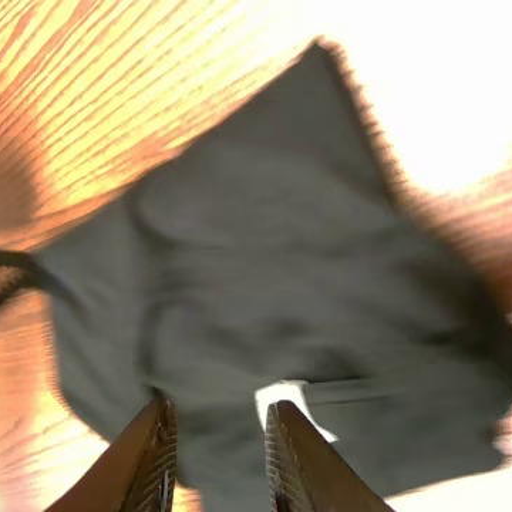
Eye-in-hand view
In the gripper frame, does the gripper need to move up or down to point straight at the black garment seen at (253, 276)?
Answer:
Move down.
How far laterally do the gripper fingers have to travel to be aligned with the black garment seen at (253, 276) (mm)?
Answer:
19 mm right, approximately.
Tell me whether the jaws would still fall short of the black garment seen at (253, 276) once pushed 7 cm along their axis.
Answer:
yes
